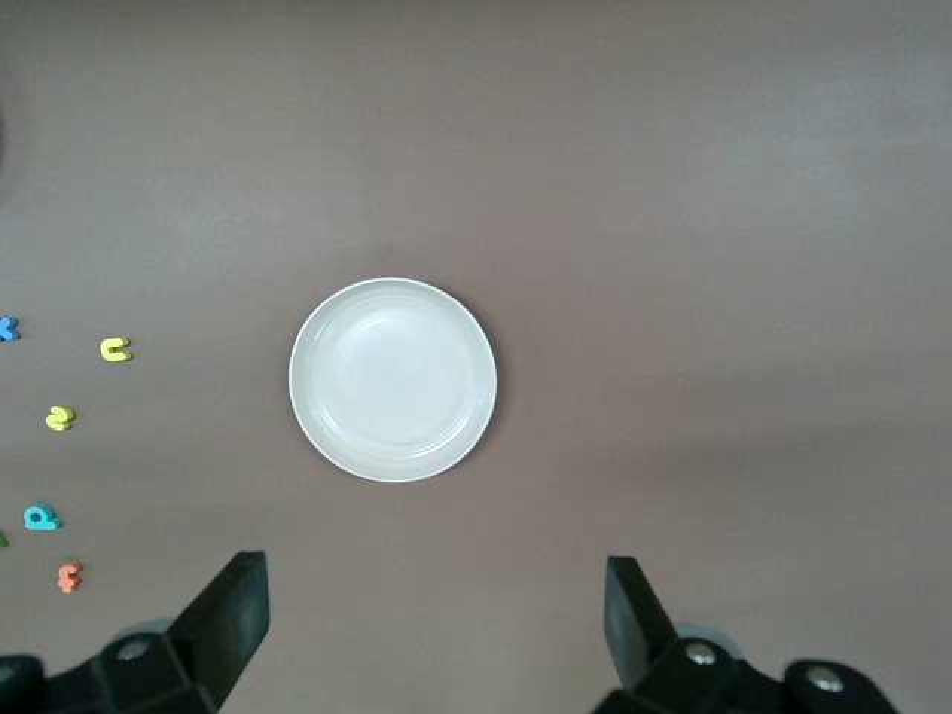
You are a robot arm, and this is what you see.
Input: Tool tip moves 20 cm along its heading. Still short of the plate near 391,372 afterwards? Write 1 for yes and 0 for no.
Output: 1
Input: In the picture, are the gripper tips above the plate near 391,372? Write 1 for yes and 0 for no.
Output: 0.
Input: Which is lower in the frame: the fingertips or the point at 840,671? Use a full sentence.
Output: The point at 840,671 is lower in the frame.
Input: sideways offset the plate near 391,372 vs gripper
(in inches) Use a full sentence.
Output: The left/right gap between the gripper fingers and the plate near 391,372 measures 3 in left.
